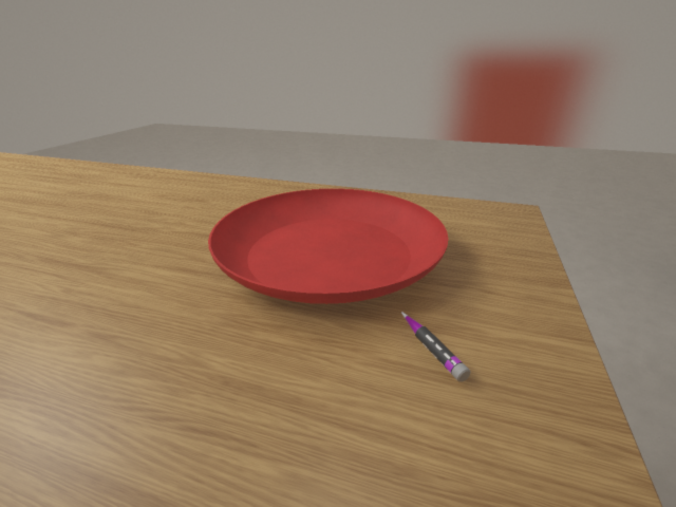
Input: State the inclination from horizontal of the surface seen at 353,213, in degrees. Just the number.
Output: 29
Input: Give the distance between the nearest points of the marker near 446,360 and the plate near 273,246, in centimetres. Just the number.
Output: 2.0
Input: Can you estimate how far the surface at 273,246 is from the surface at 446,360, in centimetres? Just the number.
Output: 26.6
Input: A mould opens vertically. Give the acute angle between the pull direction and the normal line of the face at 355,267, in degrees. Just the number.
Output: 0
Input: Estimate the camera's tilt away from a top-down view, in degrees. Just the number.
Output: 61
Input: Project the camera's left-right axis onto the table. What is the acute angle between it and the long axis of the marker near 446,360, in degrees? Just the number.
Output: 65
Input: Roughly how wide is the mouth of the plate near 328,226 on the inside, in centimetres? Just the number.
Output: 27.5
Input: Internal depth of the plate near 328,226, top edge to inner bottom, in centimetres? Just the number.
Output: 3.4
